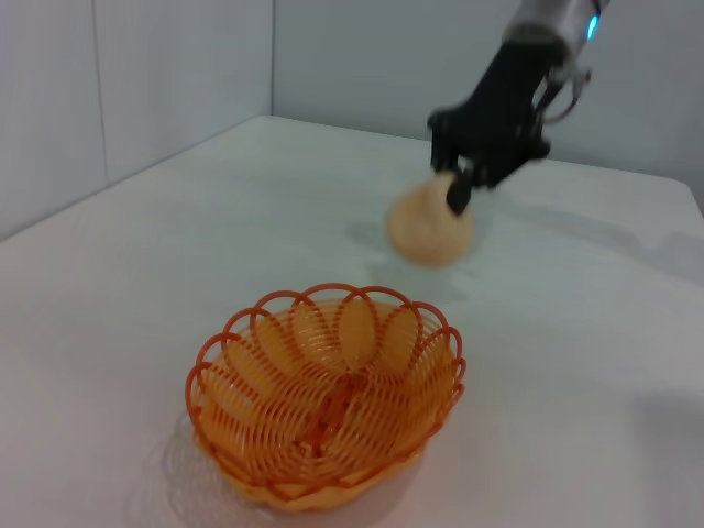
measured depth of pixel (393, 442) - 13 inches
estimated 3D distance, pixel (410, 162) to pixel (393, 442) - 20 inches
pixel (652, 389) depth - 16 inches
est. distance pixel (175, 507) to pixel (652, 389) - 11 inches
